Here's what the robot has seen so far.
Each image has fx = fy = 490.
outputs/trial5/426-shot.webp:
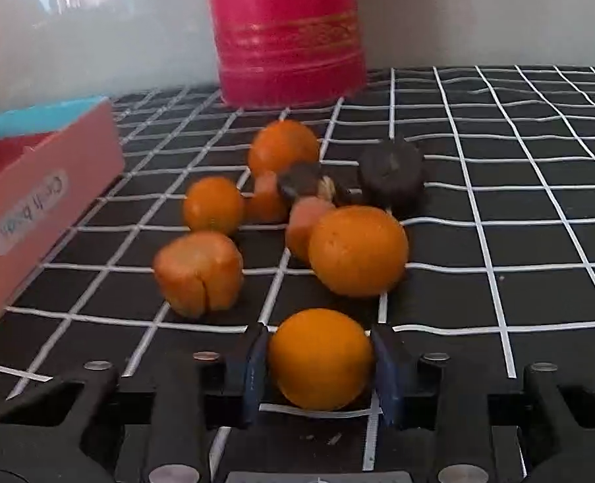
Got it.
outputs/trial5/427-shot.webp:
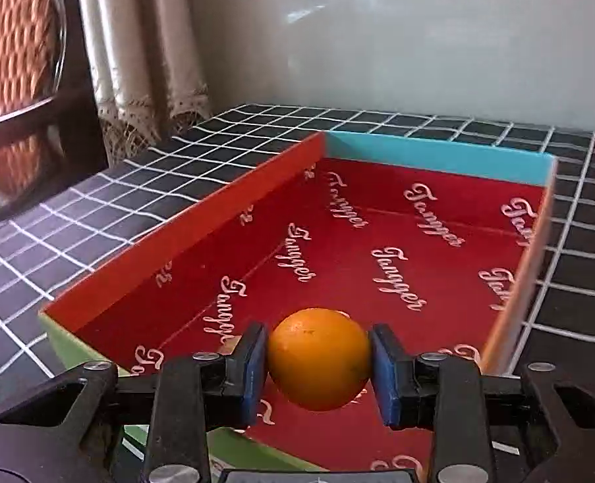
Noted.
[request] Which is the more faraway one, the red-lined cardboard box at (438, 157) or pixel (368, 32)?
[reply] pixel (368, 32)
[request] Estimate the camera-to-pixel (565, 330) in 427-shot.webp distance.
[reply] 8.4 inches
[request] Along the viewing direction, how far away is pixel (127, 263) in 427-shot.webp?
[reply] 8.7 inches
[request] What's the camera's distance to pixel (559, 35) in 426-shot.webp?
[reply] 18.4 inches
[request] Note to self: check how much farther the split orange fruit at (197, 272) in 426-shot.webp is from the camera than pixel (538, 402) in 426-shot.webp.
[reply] 4.5 inches
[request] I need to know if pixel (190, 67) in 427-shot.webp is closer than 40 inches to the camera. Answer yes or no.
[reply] yes
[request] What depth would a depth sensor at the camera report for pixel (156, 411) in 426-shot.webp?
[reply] 3.0 inches
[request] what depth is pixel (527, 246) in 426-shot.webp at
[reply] 8.2 inches
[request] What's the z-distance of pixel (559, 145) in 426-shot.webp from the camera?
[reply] 11.7 inches
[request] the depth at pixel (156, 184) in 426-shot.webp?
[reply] 12.6 inches
